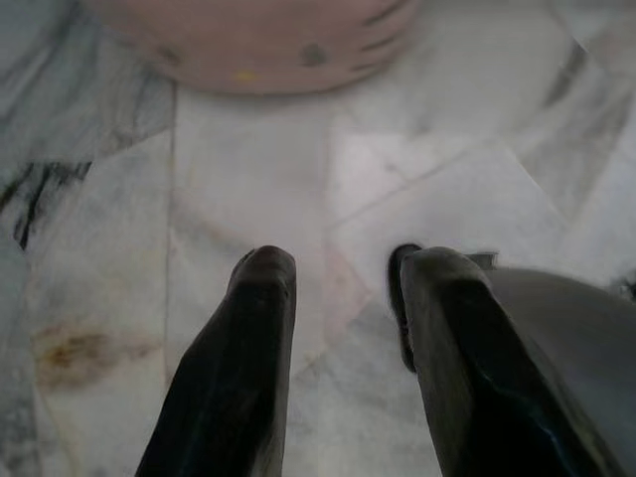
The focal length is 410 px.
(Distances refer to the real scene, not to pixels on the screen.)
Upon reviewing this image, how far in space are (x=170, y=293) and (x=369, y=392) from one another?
1.172ft

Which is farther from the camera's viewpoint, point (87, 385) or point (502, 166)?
point (87, 385)

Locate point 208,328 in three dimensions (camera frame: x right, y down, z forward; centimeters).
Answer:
(-1.9, 1.5, 6.7)

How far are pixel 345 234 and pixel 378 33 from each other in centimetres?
28.2

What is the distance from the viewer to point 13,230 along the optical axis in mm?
709

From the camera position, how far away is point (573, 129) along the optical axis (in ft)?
1.902

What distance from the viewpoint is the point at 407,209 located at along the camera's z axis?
2.009 ft

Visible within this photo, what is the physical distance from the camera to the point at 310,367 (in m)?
0.635

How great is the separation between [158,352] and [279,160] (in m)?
0.375

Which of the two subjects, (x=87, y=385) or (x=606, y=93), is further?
(x=87, y=385)

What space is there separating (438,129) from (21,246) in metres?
0.735

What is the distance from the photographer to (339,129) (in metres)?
0.625

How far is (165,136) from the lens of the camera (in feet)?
2.178

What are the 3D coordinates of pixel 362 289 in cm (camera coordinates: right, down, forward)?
(6.6, 8.0, 62.2)

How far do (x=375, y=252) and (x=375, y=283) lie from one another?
0.047m

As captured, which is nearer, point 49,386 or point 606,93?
point 606,93

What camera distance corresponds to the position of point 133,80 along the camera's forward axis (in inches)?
26.52

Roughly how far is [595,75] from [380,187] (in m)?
0.349

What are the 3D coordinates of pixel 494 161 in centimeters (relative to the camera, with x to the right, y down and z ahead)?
(26.0, -11.3, 59.4)

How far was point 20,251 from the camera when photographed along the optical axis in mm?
707

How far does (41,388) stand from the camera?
2.317 feet
